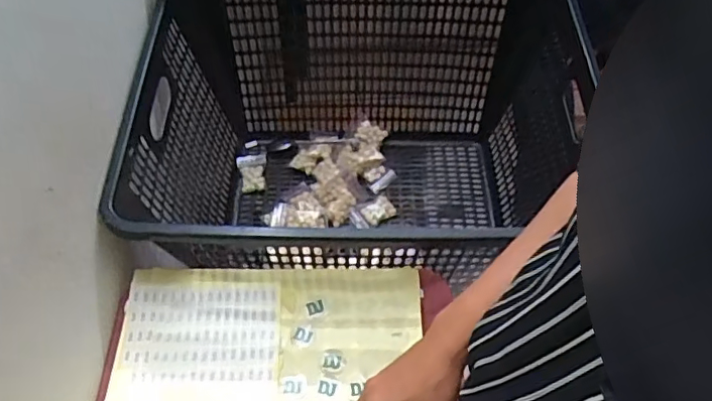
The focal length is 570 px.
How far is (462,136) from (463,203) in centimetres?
13.9

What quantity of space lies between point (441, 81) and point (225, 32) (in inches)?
14.27

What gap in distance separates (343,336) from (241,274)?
0.136m

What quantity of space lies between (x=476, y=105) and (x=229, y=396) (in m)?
0.642

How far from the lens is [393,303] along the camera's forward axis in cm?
64.0

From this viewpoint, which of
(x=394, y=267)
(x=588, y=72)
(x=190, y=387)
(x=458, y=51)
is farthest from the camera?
(x=458, y=51)

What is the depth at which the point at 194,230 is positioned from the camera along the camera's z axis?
0.559 metres

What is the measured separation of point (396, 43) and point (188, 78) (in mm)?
328

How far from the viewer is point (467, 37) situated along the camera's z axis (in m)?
0.889

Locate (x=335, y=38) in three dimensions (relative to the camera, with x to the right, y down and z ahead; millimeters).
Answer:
(-33, -257, 897)

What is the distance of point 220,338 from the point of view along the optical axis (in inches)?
24.16

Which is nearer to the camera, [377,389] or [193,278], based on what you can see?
[377,389]

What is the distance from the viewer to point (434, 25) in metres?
0.875

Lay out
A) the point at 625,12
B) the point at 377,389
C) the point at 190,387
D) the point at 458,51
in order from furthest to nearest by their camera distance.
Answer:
the point at 458,51
the point at 625,12
the point at 190,387
the point at 377,389

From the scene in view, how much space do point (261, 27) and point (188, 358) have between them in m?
0.513

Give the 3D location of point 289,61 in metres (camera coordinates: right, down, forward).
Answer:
(-0.108, -0.227, 0.926)

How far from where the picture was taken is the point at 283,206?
2.999 ft

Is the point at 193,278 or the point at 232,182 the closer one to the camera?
the point at 193,278

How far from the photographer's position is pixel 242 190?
3.162 ft

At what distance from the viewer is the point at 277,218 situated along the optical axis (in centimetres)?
90.5

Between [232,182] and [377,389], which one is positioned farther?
[232,182]

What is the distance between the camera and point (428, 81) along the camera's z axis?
3.174 ft

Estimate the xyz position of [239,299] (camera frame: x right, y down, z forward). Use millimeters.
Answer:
(-130, 111, 632)
